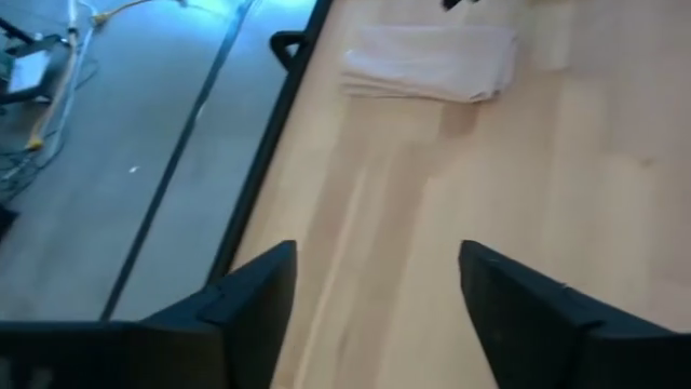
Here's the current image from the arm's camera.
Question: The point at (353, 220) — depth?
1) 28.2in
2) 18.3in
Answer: 2

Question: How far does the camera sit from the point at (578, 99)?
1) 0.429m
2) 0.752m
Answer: 1

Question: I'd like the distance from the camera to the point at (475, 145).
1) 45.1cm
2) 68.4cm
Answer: 1

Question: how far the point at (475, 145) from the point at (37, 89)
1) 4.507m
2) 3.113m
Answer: 2

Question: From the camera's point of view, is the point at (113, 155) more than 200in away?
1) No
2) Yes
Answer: 1

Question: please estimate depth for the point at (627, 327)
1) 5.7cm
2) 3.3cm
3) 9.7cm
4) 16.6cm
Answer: 1

